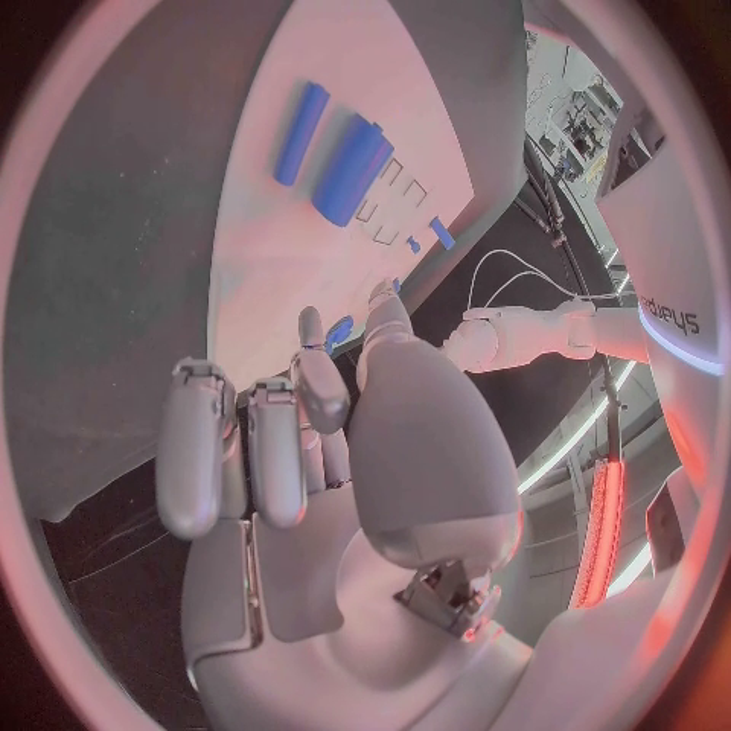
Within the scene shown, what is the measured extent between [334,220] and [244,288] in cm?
9.5

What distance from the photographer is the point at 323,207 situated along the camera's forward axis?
4.98 inches

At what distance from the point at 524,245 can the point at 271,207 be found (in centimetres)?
82.4

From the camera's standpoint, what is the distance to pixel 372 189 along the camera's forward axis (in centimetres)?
15.2

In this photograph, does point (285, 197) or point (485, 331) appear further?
point (485, 331)

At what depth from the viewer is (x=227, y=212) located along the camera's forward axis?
0.101 m

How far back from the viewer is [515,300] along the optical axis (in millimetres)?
602

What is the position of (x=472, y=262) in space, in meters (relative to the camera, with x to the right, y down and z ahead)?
(0.423, -0.300, 0.655)

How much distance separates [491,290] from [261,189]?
0.774 meters

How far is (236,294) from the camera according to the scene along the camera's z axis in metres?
0.161

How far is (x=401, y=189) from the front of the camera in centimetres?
16.5

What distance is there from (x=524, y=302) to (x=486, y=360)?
0.429 meters

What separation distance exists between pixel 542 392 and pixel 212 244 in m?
1.272

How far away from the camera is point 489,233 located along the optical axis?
60.0cm

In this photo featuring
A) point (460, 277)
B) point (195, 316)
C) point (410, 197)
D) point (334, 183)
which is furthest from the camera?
point (460, 277)

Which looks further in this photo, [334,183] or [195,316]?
[195,316]

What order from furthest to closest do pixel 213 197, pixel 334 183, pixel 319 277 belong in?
pixel 319 277
pixel 334 183
pixel 213 197

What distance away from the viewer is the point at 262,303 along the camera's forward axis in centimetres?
19.8

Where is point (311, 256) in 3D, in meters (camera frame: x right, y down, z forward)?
(-0.047, -0.087, 0.193)

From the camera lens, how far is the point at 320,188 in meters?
0.124

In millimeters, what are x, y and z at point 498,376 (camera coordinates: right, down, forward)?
(694, 51, 876)

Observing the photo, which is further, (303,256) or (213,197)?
(303,256)

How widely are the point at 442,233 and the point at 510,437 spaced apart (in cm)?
105.7
